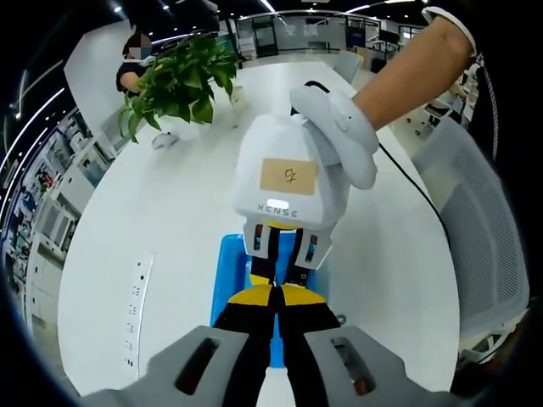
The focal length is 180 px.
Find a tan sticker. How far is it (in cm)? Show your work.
Position in the image: (283, 175)
Edges: (261, 173), (316, 179)
Size in the image = sqrt((316 - 261)**2 + (179 - 173)**2) = 55 px
Physical size ~ 2.6 cm
Depth = focal length * physical size / size in the image = 180 * 2.6 / 55 = 8.5 cm
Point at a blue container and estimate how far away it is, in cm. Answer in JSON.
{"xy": [232, 279], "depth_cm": 23.6}
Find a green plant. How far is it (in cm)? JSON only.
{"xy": [176, 88], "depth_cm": 33.1}
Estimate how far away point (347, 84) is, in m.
0.712
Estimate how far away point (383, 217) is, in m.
0.275
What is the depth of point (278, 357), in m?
0.162
